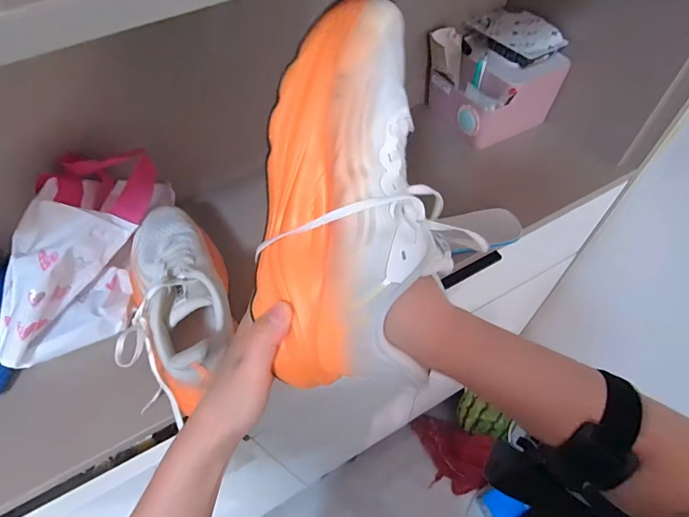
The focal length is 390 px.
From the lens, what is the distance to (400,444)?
133.1cm

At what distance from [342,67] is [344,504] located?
4.582 feet

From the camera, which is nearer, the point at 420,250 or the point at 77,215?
the point at 420,250

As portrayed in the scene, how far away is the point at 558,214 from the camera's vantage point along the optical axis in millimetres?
559

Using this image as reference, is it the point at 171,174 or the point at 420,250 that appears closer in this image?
the point at 420,250

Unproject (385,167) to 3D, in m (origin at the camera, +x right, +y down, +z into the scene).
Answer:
(0.027, -0.059, 0.256)

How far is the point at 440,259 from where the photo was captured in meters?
0.248

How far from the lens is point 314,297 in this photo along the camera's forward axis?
26.0 cm

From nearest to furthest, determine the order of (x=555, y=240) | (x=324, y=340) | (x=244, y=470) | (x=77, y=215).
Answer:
(x=324, y=340) < (x=77, y=215) < (x=555, y=240) < (x=244, y=470)

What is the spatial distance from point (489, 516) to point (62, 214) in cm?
133.3

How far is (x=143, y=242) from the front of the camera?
0.474 metres

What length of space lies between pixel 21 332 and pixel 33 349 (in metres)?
0.033

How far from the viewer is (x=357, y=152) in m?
0.248

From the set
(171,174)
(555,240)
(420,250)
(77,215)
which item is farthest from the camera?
(555,240)

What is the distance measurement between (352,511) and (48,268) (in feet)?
4.065

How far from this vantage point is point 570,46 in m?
0.589

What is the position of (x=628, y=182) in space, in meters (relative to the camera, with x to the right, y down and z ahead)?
(0.437, -0.117, 0.605)

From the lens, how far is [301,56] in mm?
240

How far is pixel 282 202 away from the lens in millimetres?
265

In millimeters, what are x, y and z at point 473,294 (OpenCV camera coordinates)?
(241, 67, 734)

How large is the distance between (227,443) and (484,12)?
699 mm

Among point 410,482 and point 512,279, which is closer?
point 512,279

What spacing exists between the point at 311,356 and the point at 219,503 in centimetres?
99.6
